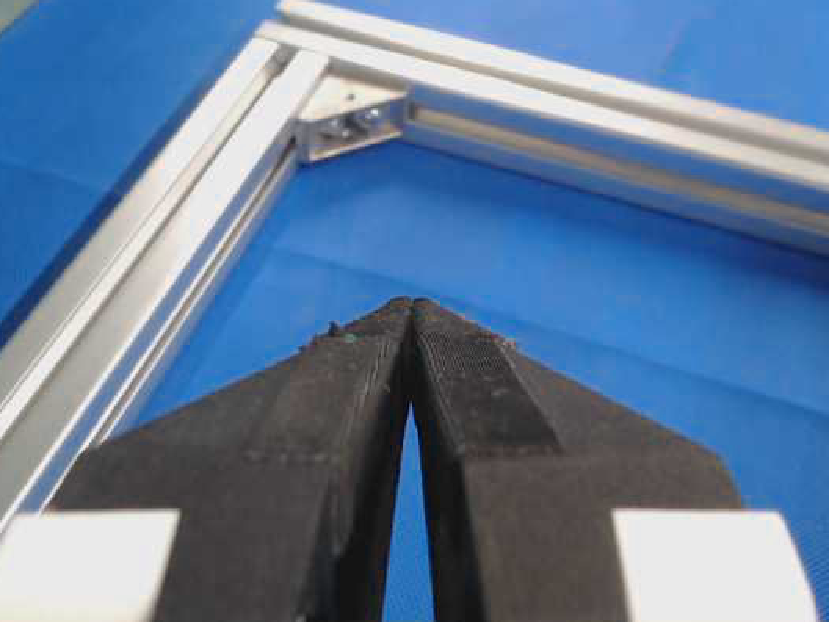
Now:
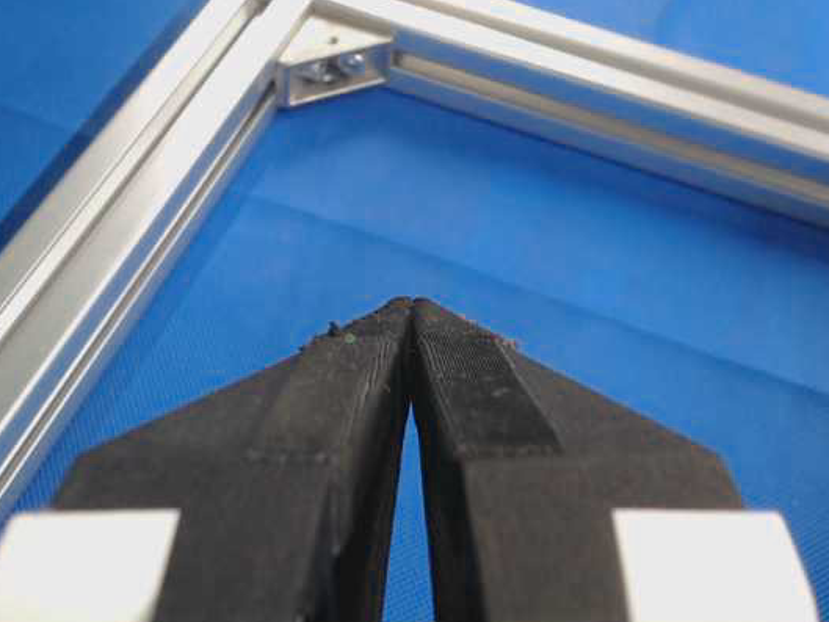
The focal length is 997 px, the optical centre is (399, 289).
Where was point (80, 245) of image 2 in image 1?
[112, 298]
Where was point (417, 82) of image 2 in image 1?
[432, 134]
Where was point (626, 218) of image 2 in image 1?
[640, 256]
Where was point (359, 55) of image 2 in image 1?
[375, 110]
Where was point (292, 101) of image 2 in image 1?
[312, 156]
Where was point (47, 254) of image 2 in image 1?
[81, 308]
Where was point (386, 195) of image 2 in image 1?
[405, 242]
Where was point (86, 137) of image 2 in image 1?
[117, 196]
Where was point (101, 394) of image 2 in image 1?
hidden
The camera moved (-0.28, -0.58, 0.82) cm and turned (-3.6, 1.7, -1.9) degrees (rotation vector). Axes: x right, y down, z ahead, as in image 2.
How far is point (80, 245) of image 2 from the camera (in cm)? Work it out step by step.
Same point in image 1: (112, 298)
Lens distortion: small
Corrected for the turn = (112, 298) rotated by (3.6, -1.7, 1.9) degrees = (80, 225)
Shift in y = 225 − 245 = -20 px
Pixels from centre = 225 − 289 = -64 px
Depth = (focal length × move down − pixels from centre × move ahead) / shift = (997 × (-0.58) − (-64) × 0.82) / (-20) = (-578.26 − (-52.48)) / (-20) = -525.78 / (-20) = 26.3 cm
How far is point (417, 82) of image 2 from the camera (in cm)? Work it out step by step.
Same point in image 1: (432, 134)
Lens distortion: small
Corrected for the turn = (432, 134) rotated by (3.6, -1.7, 1.9) degrees = (409, 70)
Shift in y = 70 − 82 = -12 px
Pixels from centre = 70 − 289 = -219 px
Depth = (focal length × move down − pixels from centre × move ahead) / shift = (997 × (-0.58) − (-219) × 0.82) / (-12) = (-578.26 − (-179.58)) / (-12) = -398.68 / (-12) = 33.2 cm
